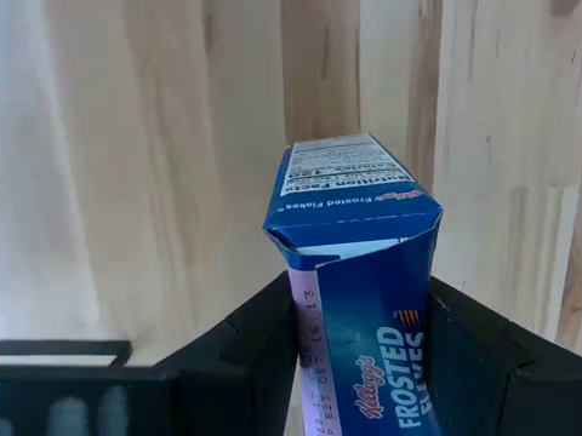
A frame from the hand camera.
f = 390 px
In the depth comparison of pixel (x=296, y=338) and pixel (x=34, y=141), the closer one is pixel (x=296, y=338).
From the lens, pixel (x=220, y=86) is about 23 centimetres away.
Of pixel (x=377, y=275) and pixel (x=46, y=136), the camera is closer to pixel (x=377, y=275).
